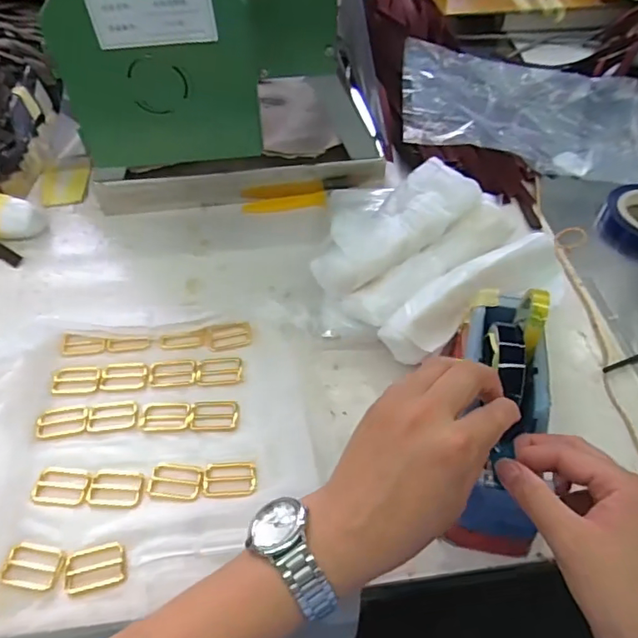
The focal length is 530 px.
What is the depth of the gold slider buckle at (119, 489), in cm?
45.4
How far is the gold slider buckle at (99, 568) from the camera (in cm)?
41.5
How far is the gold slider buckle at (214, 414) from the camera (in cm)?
49.9
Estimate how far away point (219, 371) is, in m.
0.531
